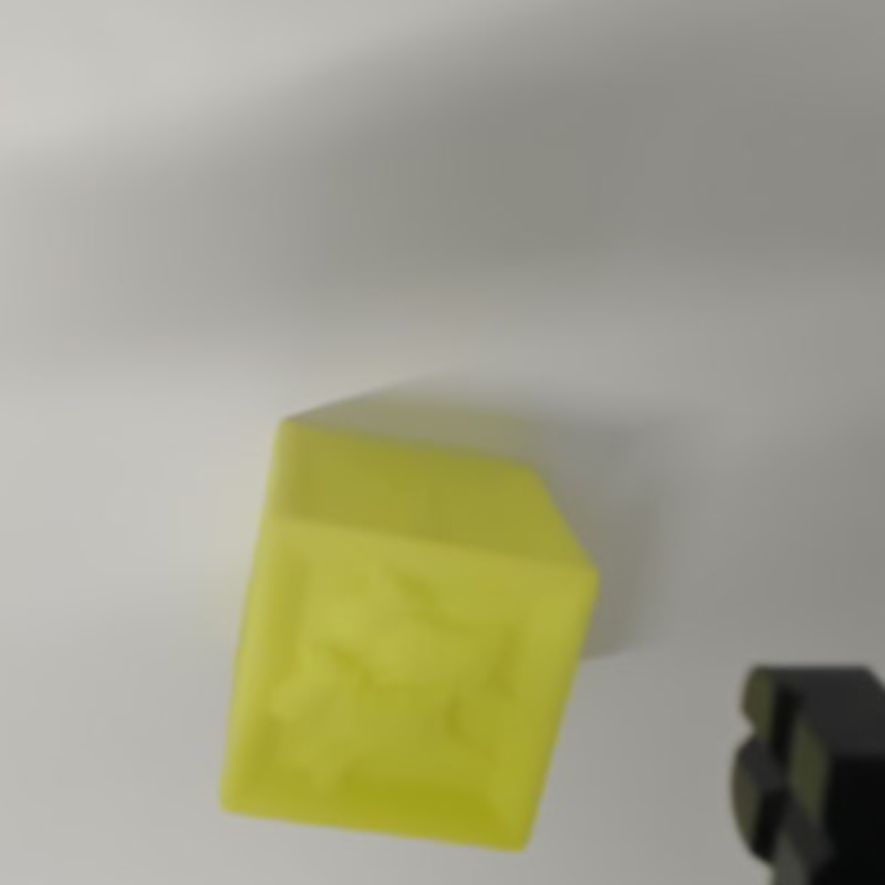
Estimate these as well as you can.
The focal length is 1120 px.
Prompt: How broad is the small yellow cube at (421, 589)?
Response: 2.2 inches

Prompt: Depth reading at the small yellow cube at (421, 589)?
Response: 7.2 inches

